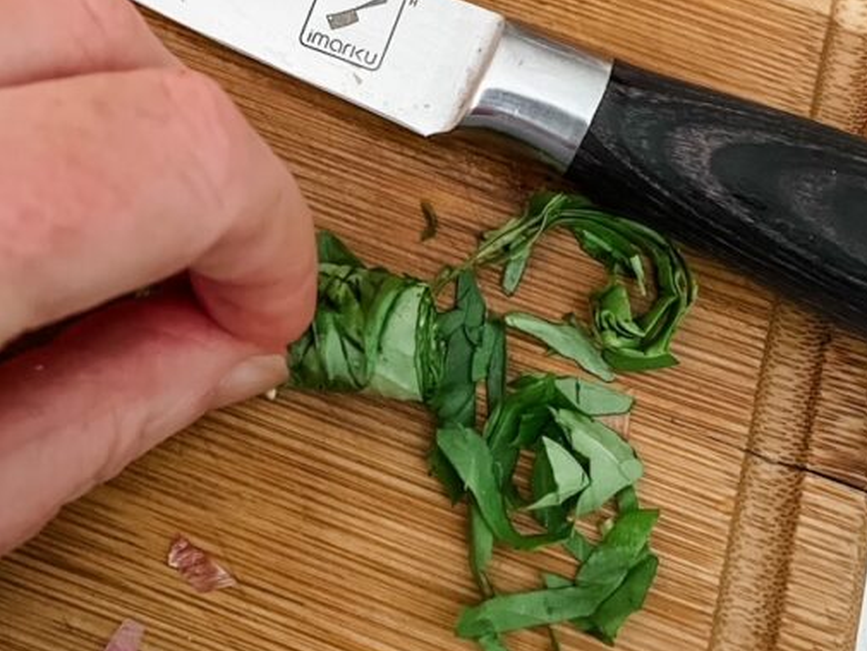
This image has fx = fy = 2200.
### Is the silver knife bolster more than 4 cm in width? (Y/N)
N

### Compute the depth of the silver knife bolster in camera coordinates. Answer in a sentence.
In this image, the depth of the silver knife bolster is roughly 32.1 cm.

